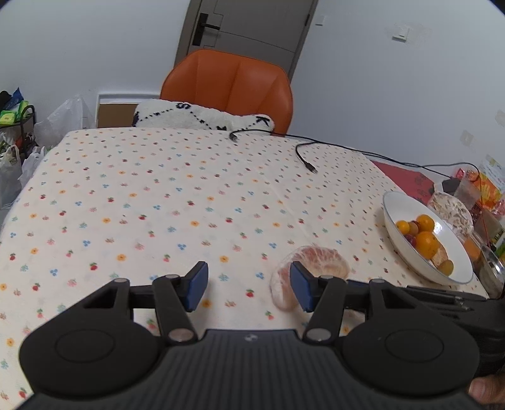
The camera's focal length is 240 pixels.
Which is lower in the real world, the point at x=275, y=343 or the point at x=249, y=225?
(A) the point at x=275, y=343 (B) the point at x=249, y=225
(B) the point at x=249, y=225
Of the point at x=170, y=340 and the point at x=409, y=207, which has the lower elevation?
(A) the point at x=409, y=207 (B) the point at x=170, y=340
(A) the point at x=409, y=207
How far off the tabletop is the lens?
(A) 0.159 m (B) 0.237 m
(A) 0.159 m
